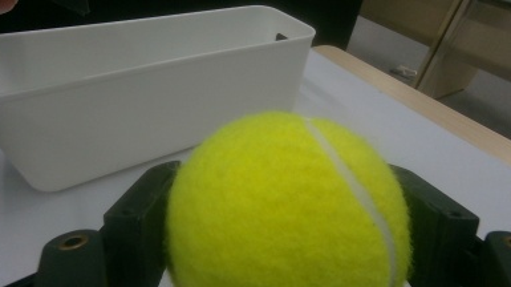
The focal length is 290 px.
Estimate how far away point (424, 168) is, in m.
0.29
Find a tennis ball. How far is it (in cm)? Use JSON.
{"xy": [288, 247], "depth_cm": 4.7}
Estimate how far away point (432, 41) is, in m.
1.47
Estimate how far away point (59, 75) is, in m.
0.25
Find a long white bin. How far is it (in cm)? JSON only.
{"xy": [98, 96], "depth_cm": 19.7}
